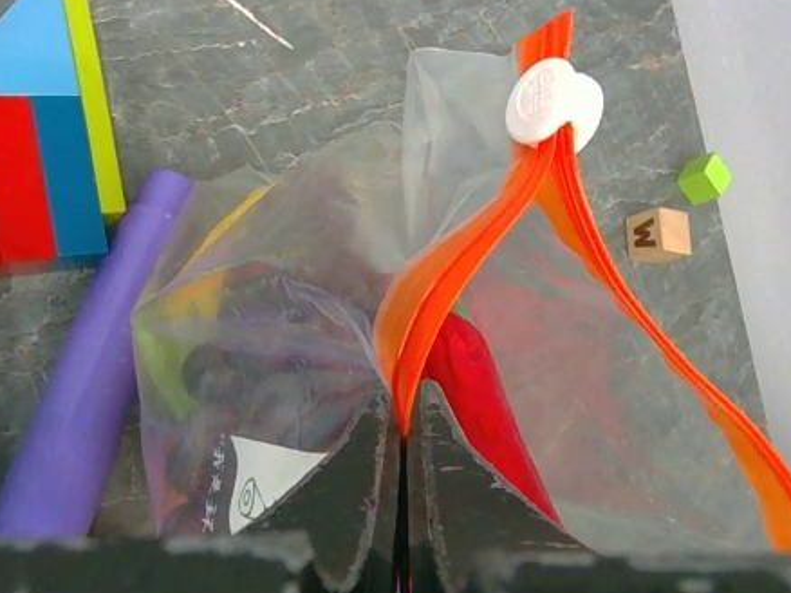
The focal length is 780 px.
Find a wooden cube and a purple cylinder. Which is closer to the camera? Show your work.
Wooden cube: pixel (661, 225), depth ≈ 50.7 cm
Purple cylinder: pixel (62, 465), depth ≈ 28.4 cm
Comparison: 28.4 < 50.7
Answer: purple cylinder
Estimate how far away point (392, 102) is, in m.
0.44
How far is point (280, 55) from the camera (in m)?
0.40
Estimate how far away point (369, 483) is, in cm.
9.5
